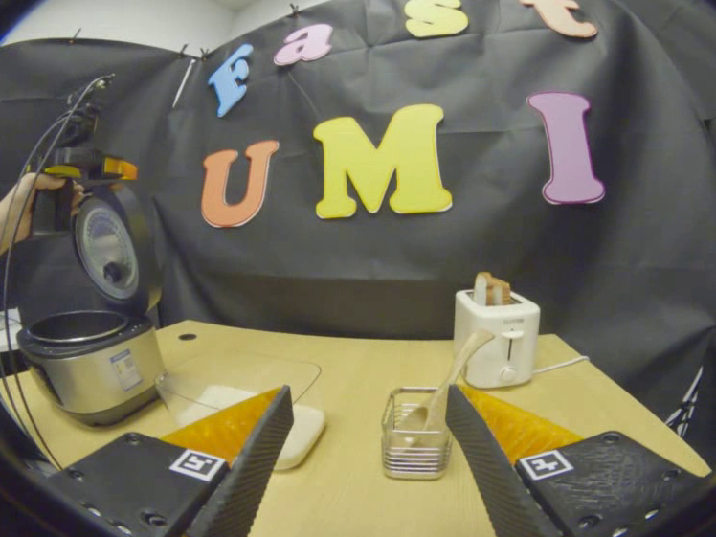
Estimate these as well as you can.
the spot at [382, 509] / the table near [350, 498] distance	0.04 meters.
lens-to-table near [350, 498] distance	0.24 meters.
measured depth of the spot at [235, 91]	0.96 meters.
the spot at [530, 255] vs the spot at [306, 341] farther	The spot at [306, 341].
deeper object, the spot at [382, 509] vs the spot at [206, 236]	The spot at [206, 236].
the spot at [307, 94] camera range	0.84 meters.
